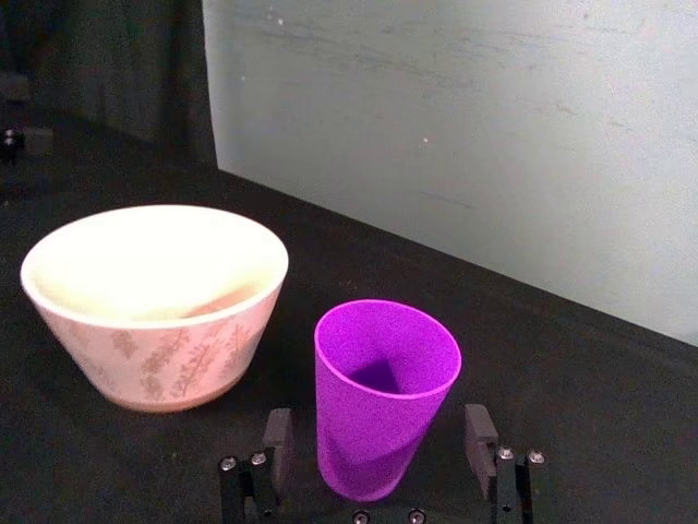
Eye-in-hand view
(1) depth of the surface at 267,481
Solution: 128 mm
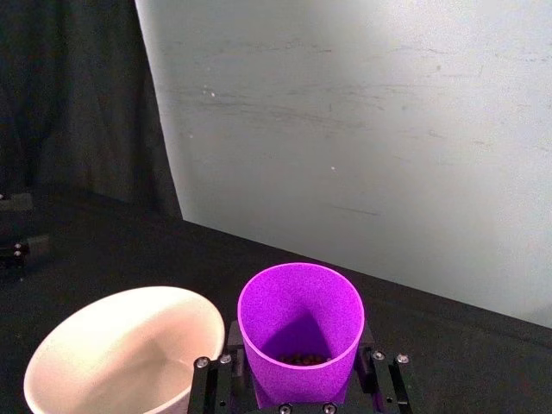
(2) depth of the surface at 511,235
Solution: 616 mm
